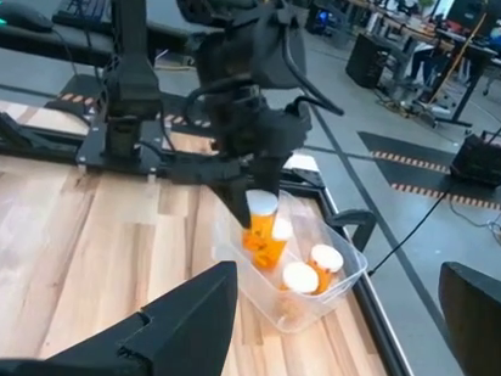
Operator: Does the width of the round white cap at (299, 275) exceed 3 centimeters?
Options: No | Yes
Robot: Yes
